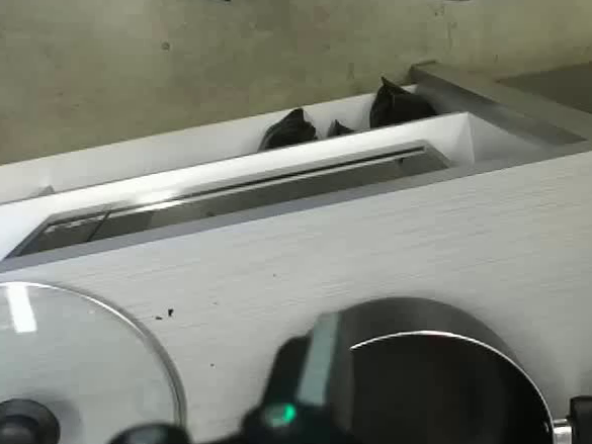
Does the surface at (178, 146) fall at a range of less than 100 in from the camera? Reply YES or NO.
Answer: YES.
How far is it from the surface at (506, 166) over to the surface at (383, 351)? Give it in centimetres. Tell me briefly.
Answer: Measured in 3D, the distance from the surface at (506, 166) to the surface at (383, 351) is 19.4 cm.
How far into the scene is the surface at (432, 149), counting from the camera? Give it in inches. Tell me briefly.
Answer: In this image, the depth of the surface at (432, 149) is roughly 38.1 in.
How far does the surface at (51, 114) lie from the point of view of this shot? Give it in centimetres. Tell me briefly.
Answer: From the viewpoint of this photo, the surface at (51, 114) is 155.1 cm away.
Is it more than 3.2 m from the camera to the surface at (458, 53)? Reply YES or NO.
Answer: NO.
